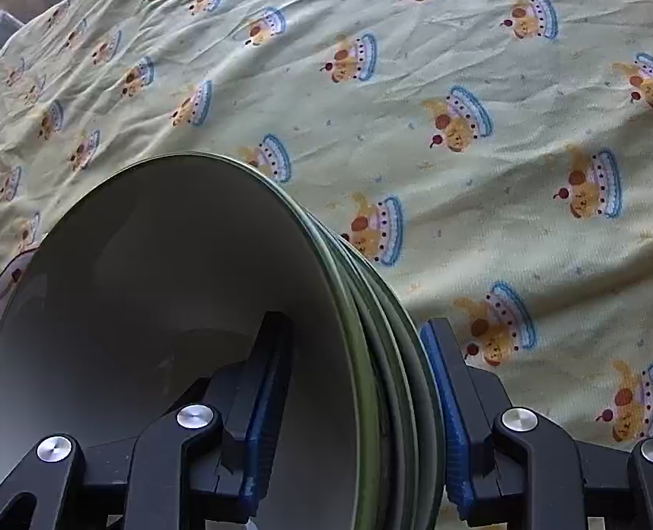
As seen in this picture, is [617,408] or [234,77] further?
[234,77]

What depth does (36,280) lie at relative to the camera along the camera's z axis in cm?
12.4

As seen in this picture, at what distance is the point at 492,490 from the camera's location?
0.070 m

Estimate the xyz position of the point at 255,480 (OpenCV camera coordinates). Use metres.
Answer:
(-0.013, 0.038, 0.075)

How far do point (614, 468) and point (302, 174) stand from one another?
0.229 m

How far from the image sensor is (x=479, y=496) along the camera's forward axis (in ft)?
0.227

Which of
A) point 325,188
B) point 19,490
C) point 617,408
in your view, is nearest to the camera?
point 19,490

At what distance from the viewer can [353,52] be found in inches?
10.90

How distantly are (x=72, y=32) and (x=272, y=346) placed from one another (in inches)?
19.35

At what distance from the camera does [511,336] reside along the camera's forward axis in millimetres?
210

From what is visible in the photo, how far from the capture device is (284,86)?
28.9cm

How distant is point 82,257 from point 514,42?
0.251m

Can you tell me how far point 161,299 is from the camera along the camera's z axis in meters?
0.134

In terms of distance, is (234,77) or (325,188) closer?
(325,188)

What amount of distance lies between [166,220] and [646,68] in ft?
0.856

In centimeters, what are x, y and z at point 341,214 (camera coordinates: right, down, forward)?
(0.8, -2.8, 25.4)

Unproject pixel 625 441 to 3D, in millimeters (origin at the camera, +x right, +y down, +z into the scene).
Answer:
(137, 88, 177)

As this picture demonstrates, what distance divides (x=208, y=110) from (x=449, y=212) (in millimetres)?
178

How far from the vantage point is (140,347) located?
140 mm

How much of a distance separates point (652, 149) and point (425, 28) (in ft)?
0.513

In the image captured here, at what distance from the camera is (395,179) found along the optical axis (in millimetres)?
248

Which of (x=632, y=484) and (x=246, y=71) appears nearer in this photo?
(x=632, y=484)

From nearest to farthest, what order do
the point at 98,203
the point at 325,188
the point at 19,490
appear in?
the point at 19,490
the point at 98,203
the point at 325,188
